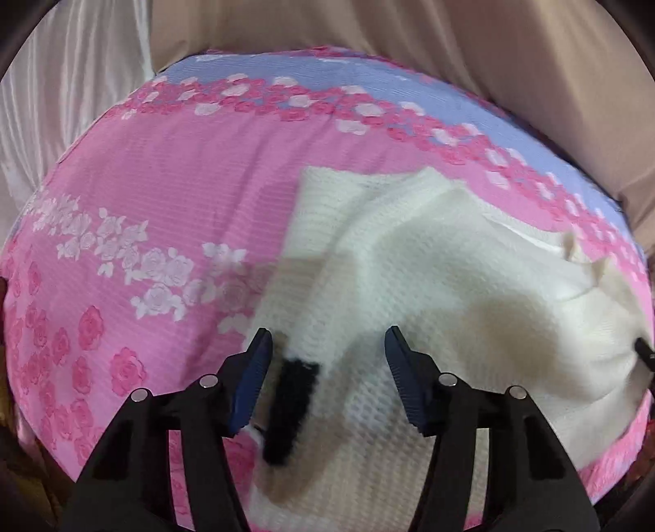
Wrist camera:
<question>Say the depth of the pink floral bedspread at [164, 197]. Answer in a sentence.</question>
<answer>The pink floral bedspread at [164, 197] sits about 182 millimeters away.</answer>
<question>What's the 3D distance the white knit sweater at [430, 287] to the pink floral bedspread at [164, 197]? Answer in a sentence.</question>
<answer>My estimate is 221 millimeters.</answer>
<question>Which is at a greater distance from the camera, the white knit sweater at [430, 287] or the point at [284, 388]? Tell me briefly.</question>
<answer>The white knit sweater at [430, 287], by depth.</answer>
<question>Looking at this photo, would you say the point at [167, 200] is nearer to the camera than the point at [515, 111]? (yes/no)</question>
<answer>yes</answer>
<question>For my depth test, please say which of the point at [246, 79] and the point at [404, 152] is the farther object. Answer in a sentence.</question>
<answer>The point at [246, 79] is more distant.</answer>
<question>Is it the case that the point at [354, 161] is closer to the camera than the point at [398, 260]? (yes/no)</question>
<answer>no</answer>
